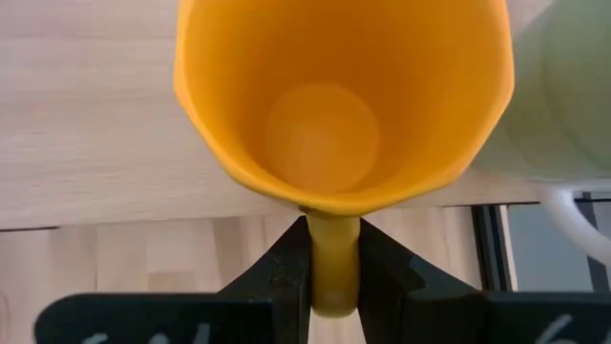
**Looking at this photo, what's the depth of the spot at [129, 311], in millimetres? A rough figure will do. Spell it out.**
Thirty-four millimetres

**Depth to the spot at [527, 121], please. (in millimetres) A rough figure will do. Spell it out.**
One hundred thirty-one millimetres

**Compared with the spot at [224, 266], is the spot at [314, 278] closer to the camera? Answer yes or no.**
Yes

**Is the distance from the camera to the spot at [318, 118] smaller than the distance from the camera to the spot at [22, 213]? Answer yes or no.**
Yes

